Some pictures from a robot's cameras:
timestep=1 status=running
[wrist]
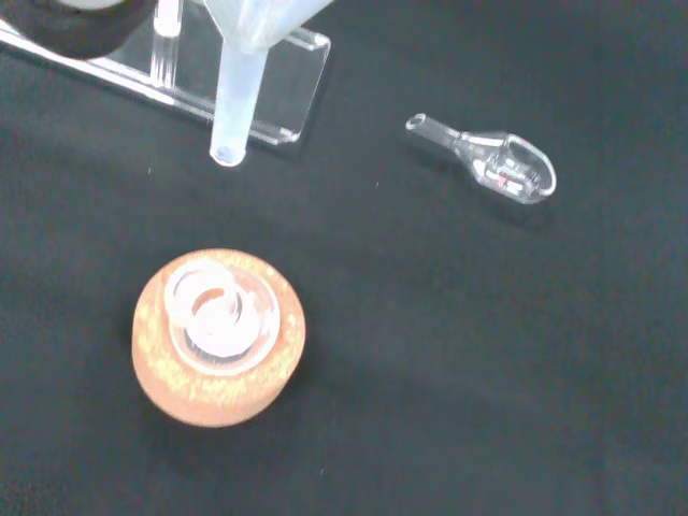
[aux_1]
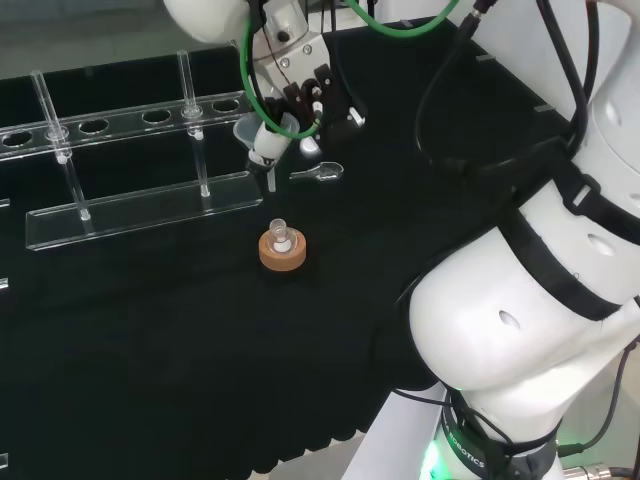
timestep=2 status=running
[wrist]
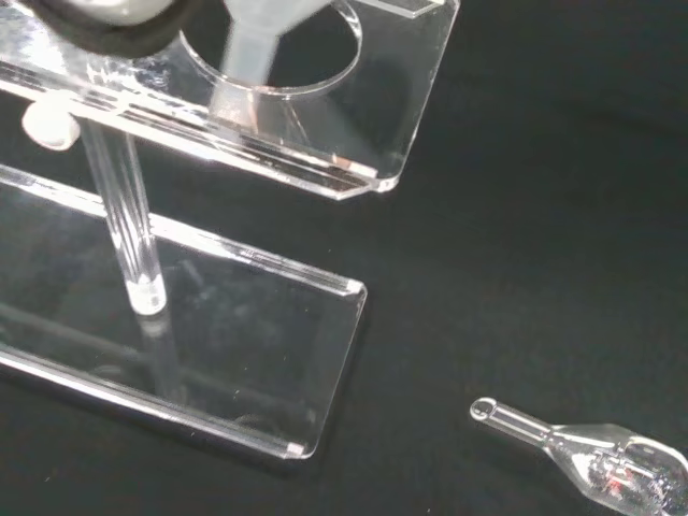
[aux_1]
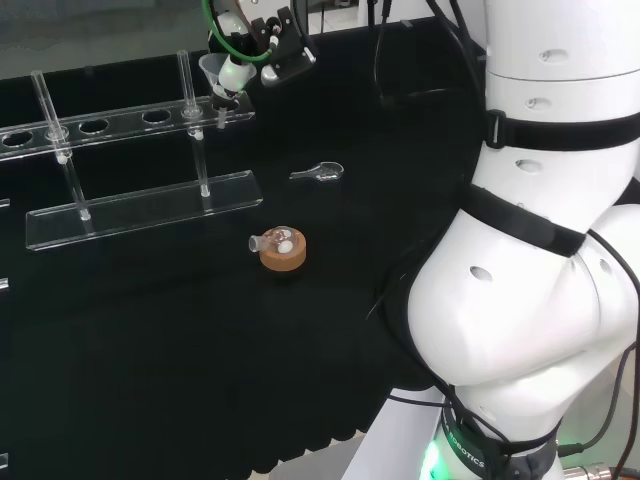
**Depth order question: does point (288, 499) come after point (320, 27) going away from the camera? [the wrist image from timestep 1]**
no

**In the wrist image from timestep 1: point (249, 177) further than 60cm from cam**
no

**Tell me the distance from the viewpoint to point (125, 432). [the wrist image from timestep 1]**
approx. 29.9cm

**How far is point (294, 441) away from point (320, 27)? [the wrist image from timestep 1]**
approx. 29.5cm

